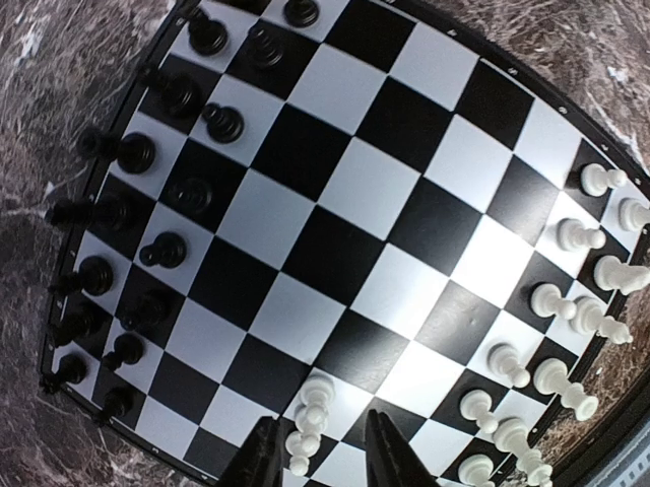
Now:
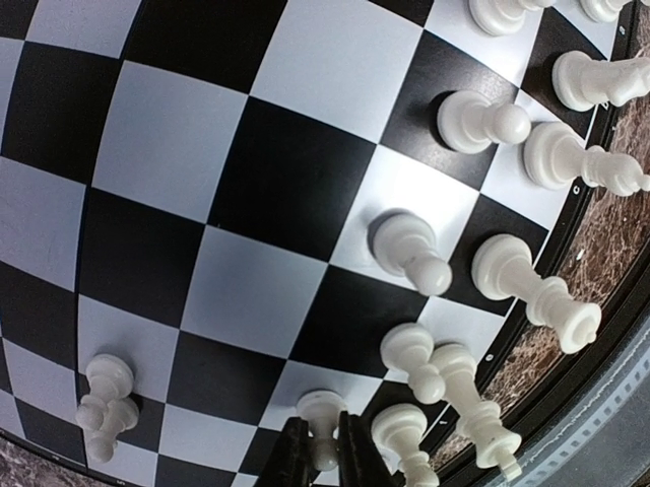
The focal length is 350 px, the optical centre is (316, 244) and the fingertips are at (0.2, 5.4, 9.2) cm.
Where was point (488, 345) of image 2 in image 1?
[535, 422]
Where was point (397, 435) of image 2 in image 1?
[476, 472]
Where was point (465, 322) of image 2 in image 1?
[525, 406]
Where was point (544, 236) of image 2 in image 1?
[576, 360]
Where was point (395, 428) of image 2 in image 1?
[475, 468]
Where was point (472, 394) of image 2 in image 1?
[525, 446]
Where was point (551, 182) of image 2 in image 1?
[583, 331]
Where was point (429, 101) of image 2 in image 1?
[529, 287]
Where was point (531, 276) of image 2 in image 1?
[565, 382]
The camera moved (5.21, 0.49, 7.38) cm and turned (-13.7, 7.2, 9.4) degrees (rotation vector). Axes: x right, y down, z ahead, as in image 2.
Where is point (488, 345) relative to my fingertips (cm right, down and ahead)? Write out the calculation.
Same point in image 1: (535, 422)
Lens distortion: too large to triangulate
Estimated depth ≈ 10.4 cm
Right of the camera ≈ 5.8 cm
Down from the camera ≈ 3.4 cm
From the fingertips = (right, down, depth) - fingertips = (5.8, 3.4, 10.4) - (0.2, 5.4, 9.2) = (5.6, -2.0, 1.2) cm
Between the fingers? no
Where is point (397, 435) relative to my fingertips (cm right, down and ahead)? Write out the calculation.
Same point in image 1: (476, 472)
Lens distortion: too large to triangulate
Estimated depth ≈ 10.0 cm
Right of the camera ≈ 2.6 cm
Down from the camera ≈ 6.2 cm
From the fingertips = (right, down, depth) - fingertips = (2.6, 6.2, 10.0) - (0.2, 5.4, 9.2) = (2.4, 0.8, 0.8) cm
Between the fingers? maybe
